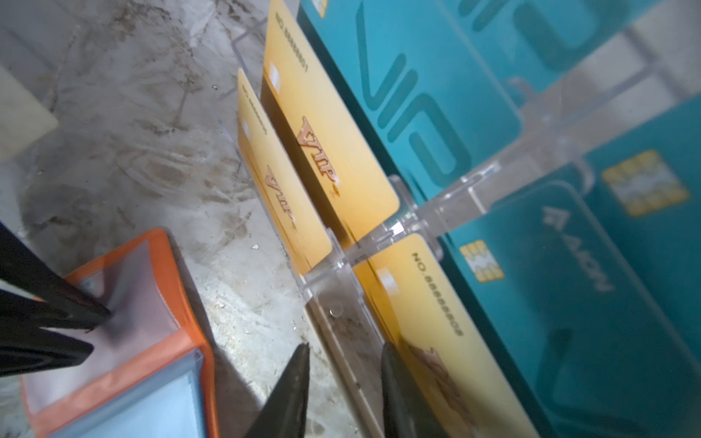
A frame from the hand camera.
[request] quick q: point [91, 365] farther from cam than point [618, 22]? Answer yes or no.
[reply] yes
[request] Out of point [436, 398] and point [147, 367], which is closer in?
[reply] point [436, 398]
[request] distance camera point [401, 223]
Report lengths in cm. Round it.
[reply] 8 cm
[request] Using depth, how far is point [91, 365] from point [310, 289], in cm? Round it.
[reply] 13 cm
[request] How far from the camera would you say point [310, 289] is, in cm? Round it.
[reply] 14 cm
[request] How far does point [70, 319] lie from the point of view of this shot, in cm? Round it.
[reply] 13 cm
